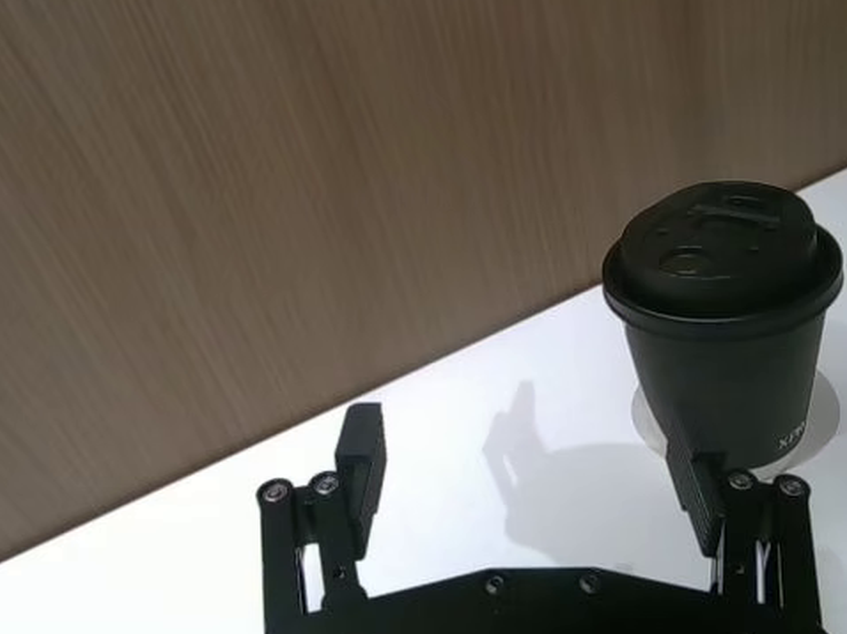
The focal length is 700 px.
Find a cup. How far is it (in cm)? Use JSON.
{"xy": [722, 277], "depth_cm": 24.6}
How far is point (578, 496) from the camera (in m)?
0.323
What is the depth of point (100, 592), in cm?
32.9
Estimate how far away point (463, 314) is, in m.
0.426
